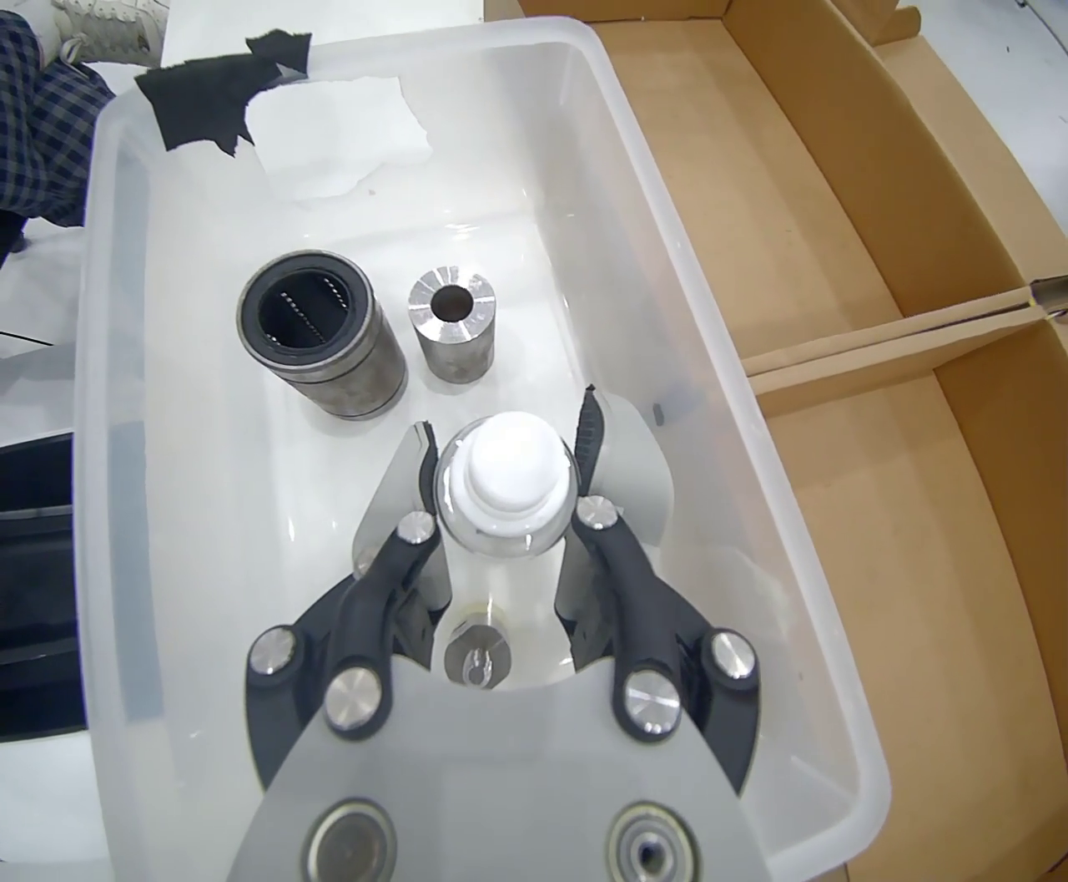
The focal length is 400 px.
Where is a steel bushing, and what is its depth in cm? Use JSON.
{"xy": [452, 330], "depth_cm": 17.0}
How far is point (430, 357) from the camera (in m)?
0.192
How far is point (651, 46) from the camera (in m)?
0.288
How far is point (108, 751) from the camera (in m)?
0.085
